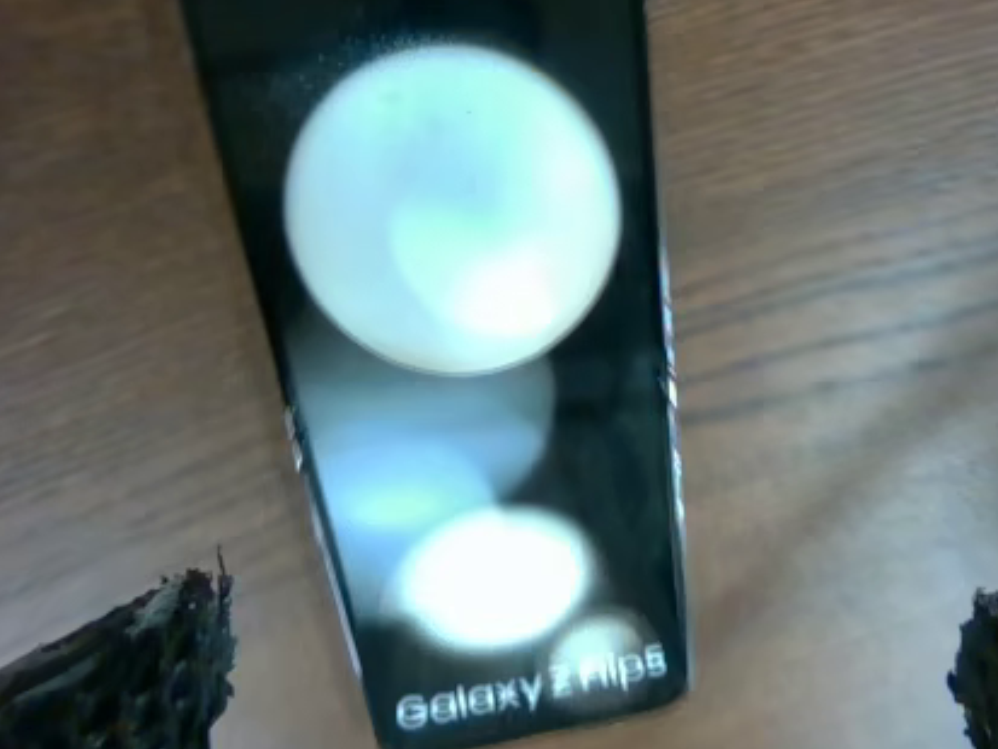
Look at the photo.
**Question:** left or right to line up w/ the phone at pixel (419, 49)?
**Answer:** left

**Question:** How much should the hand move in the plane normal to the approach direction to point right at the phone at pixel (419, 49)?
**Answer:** 3.1 cm left, then 6.0 cm up

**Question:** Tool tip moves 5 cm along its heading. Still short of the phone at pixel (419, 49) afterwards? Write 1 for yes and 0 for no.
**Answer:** 1

